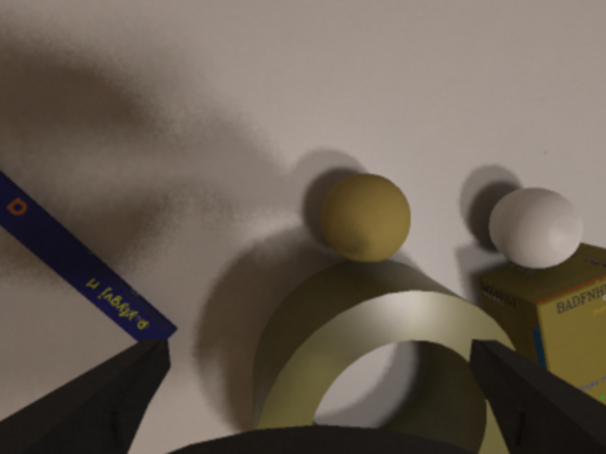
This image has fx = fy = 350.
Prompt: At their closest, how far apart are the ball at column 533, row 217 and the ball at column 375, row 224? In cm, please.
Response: around 5 centimetres

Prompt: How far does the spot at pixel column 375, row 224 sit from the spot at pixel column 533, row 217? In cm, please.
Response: around 8 centimetres

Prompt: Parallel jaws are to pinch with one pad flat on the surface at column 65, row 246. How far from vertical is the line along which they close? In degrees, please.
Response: around 1 degree

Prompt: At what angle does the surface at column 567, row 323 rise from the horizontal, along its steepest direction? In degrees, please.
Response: around 0 degrees

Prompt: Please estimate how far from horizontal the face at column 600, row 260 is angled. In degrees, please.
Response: around 90 degrees

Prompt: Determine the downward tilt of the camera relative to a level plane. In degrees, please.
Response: around 77 degrees

